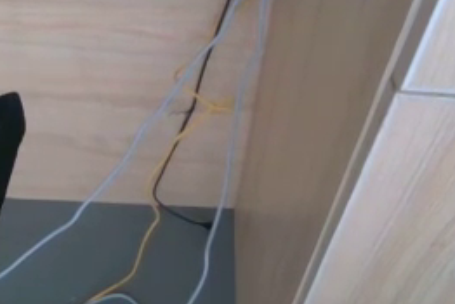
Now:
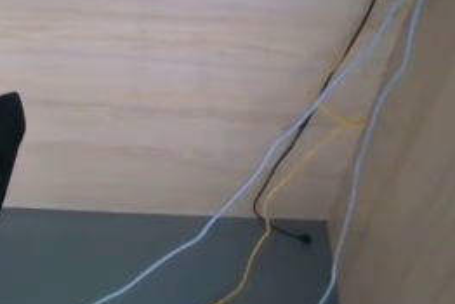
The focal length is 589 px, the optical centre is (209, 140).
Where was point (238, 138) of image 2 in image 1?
[128, 123]
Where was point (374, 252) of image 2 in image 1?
[250, 238]
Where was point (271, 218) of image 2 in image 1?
[177, 205]
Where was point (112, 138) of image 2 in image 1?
hidden
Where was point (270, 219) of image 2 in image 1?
[175, 207]
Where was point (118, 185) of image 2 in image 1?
[19, 170]
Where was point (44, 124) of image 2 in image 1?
out of view
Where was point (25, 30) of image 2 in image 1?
out of view
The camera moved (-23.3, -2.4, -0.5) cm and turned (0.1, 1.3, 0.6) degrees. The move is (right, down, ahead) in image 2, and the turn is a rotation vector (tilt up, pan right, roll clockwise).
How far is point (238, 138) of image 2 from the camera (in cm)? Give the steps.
Match in image 1: (128, 123)
Lens distortion: small
Corrected for the turn = (128, 123) rotated by (-0.1, -1.3, -0.6) degrees = (114, 125)
Shift in x = 114 − 238 = -124 px
Pixels from centre = 114 − 209 = -95 px
Depth = (focal length × move right − pixels from centre × move ahead) ÷ shift = (589 × (-23.3) − (-95) × (-0.5)) ÷ (-124) = (-13723.7 − 47.5) ÷ (-124) = -13771.2 ÷ (-124) = 111.1 cm
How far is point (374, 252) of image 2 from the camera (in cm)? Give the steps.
Match in image 1: (250, 238)
Lens distortion: small
Corrected for the turn = (250, 238) rotated by (-0.1, -1.3, -0.6) degrees = (238, 239)
Shift in x = 238 − 374 = -136 px
Pixels from centre = 238 − 209 = 29 px
Depth = (focal length × move right − pixels from centre × move ahead) ÷ shift = (589 × (-23.3) − 29 × (-0.5)) ÷ (-136) = (-13723.7 − (-14.5)) ÷ (-136) = -13709.2 ÷ (-136) = 100.8 cm
